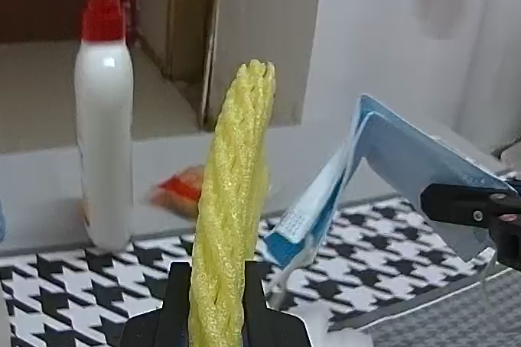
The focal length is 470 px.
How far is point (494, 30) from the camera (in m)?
1.595
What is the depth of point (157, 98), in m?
2.640
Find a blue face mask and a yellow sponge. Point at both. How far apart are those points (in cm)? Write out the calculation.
Blue face mask: at (409, 157), depth ≈ 21.7 cm
Yellow sponge: at (236, 171), depth ≈ 12.0 cm
Offset across the image ≈ 9.1 cm
Depth offset = 21.7 - 12.0 = 9.7 cm
Straight-line distance = √(offset across the image² + depth offset²) = √(9.1² + 9.7²) = 13.3 cm
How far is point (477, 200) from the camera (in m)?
0.189
